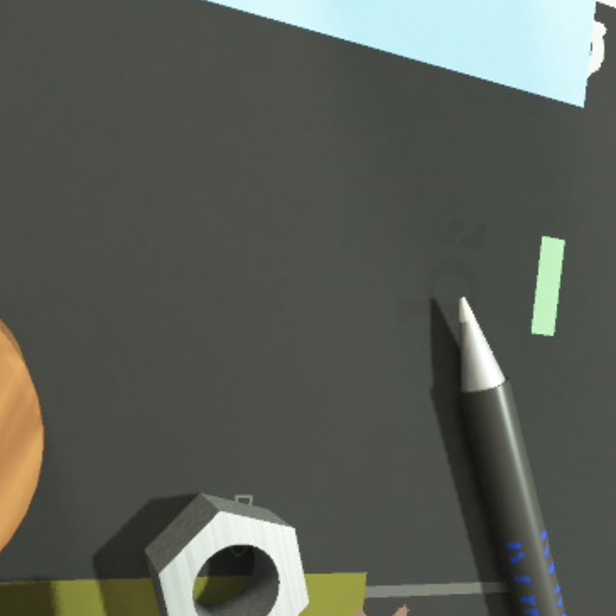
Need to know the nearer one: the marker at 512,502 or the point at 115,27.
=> the point at 115,27
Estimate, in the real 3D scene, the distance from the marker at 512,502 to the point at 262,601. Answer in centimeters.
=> 7.3 cm
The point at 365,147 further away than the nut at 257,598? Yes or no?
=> yes
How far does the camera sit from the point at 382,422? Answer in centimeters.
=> 18.1 cm
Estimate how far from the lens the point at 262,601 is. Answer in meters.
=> 0.154 m
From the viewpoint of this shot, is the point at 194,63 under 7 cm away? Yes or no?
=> no
